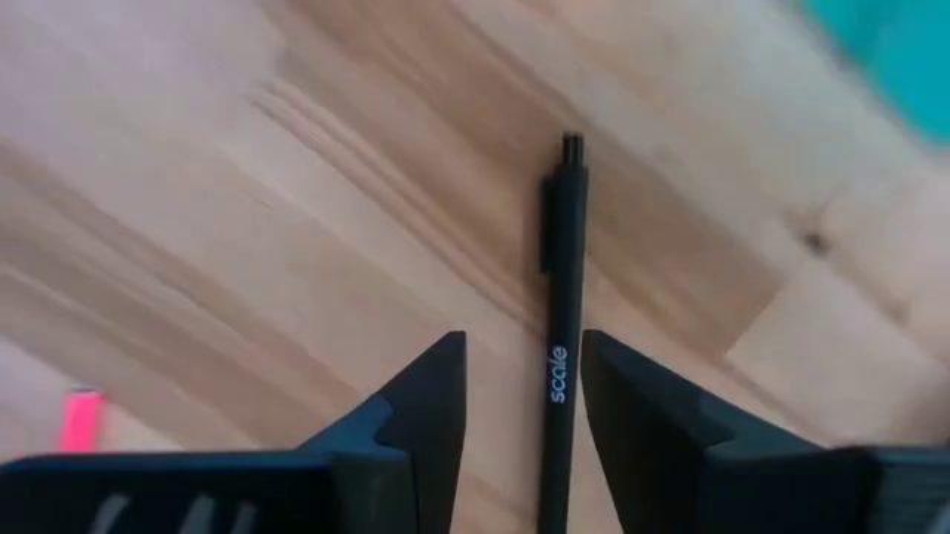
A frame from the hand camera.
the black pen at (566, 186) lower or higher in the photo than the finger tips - higher
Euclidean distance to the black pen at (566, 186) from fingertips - 2.3 in
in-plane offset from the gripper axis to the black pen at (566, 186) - right 0.6 in and up 1.1 in
